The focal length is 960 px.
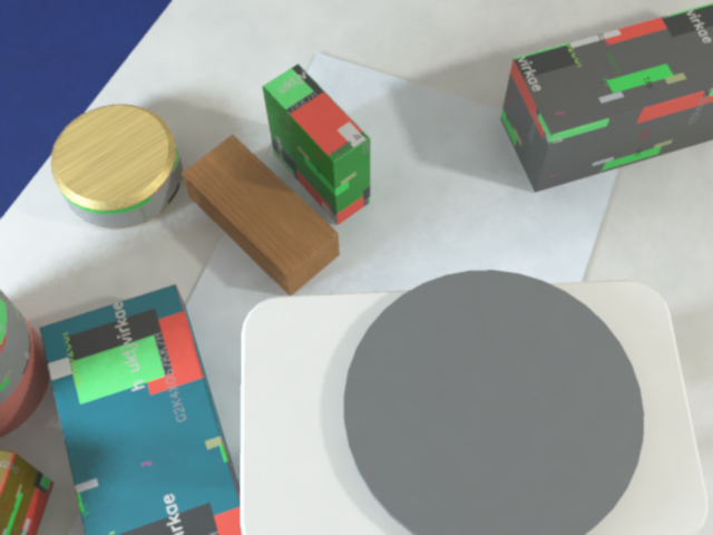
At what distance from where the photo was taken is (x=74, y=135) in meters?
0.654

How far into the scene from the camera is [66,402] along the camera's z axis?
0.567m

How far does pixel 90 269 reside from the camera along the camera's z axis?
2.129 feet

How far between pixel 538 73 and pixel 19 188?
4.431 feet

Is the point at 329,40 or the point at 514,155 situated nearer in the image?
the point at 514,155

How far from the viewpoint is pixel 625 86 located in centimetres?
61.7

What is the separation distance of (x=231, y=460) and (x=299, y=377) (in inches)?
10.93

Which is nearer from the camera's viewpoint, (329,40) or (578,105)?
(578,105)

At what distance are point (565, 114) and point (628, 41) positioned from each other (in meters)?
0.074

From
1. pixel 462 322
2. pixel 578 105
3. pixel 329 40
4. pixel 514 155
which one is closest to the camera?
pixel 462 322

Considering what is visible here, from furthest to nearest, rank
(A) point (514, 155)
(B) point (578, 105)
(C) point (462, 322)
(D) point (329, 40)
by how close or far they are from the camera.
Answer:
(D) point (329, 40), (A) point (514, 155), (B) point (578, 105), (C) point (462, 322)

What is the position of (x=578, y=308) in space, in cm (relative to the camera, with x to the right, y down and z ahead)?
(7.5, 1.4, 32.4)

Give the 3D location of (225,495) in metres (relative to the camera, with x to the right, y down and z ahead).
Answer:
(-0.074, 0.129, 0.542)

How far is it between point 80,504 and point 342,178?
25.0 cm

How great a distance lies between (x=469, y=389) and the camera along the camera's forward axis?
31.2 centimetres

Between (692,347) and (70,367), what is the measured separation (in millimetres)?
392

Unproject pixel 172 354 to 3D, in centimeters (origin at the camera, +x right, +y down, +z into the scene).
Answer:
(-11.2, 5.3, 57.9)

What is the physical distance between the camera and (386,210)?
2.173ft

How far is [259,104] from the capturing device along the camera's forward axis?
27.78 inches

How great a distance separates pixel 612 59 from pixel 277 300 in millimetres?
383

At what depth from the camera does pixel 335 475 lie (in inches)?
12.00

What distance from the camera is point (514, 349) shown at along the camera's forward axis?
318 mm

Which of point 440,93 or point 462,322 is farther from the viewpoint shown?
point 440,93
